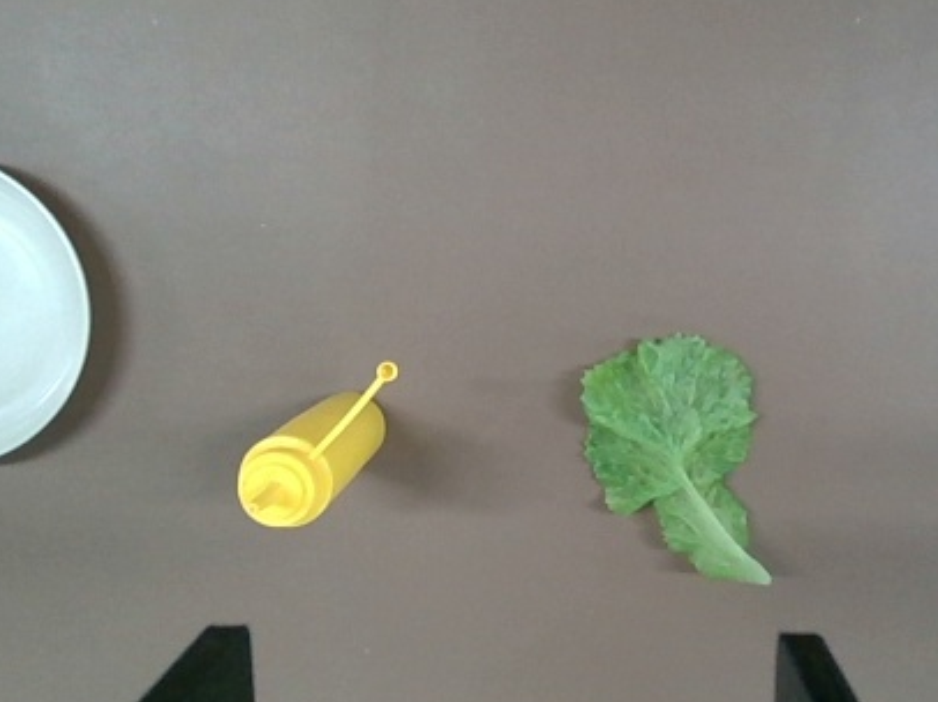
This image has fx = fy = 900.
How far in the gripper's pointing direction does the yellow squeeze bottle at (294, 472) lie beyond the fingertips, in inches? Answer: 10.7 inches more.
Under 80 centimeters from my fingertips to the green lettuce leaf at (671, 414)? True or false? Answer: True
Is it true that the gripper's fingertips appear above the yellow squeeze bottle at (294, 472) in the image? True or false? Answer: False.
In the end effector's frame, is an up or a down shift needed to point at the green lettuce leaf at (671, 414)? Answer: In the gripper frame, pointing straight at the green lettuce leaf at (671, 414) requires the gripper to move down.
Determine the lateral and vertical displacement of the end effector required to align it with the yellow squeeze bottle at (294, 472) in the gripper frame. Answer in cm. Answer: The alignment correction needed for the yellow squeeze bottle at (294, 472) in the tool frame is 12.7 centimeters left and 4.3 centimeters down.
